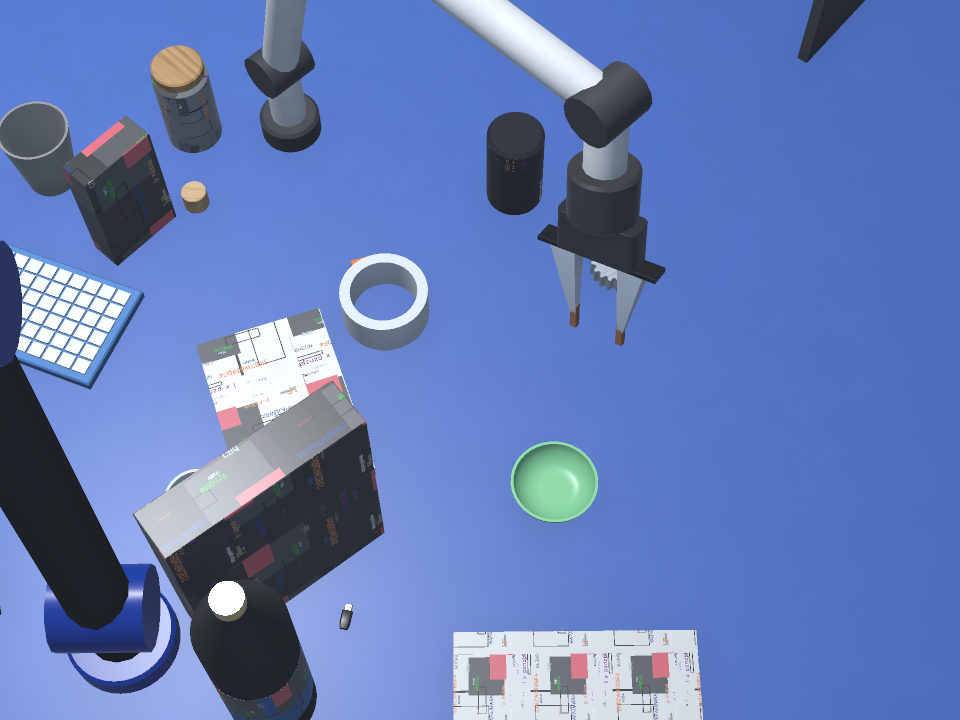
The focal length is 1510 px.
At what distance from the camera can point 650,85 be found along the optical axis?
74.33 inches

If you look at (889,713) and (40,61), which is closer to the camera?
(889,713)

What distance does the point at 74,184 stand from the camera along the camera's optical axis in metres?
1.65

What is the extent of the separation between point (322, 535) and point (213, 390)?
258 millimetres

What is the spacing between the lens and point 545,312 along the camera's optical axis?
5.697 feet

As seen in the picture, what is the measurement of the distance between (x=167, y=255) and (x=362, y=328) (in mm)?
269

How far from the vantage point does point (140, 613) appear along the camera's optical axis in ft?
4.67

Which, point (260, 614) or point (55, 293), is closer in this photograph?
point (260, 614)

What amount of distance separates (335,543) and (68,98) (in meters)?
0.72

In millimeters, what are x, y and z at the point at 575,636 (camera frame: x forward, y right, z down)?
(1527, 97, 279)

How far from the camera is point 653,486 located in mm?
1635

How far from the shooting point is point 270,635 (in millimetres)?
1298

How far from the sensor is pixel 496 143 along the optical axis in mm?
1698

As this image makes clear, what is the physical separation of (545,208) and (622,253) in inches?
14.02

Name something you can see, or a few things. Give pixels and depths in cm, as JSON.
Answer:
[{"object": "bottle", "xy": [253, 652], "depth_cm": 129.2}, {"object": "jar", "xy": [186, 99], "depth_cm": 174.5}]

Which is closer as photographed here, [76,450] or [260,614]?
[260,614]

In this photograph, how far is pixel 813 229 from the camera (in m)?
1.79

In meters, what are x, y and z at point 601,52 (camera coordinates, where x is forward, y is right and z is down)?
(1.913, 0.154, -0.389)
